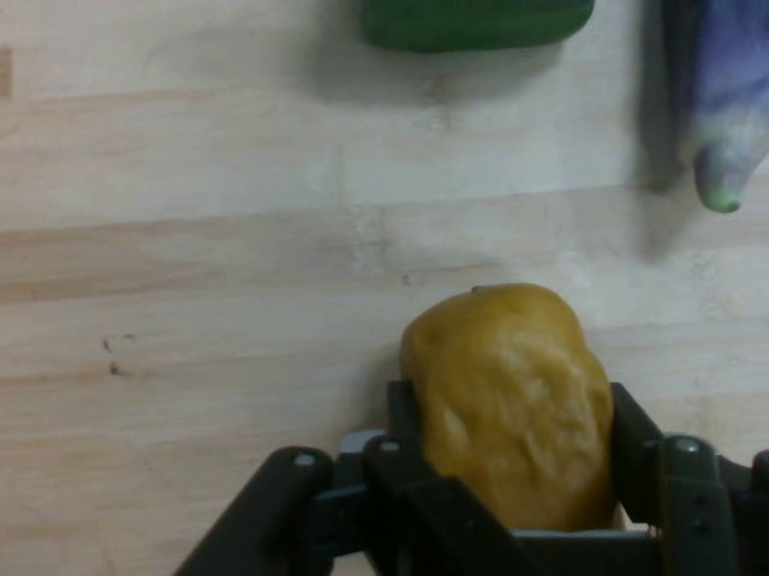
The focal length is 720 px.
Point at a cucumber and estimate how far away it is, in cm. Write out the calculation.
Pixel: (397, 24)
Opposite edges: (364, 26), (582, 26)
Size in pixels = 582 - 364 = 218 px
Real size ≈ 7.6 cm
Depth = focal length * real size / size in pixels = 720 * 7.6 / 218 = 25.1 cm
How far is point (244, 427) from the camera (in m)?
0.236
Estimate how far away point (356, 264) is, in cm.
24.9
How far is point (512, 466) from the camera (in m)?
0.155
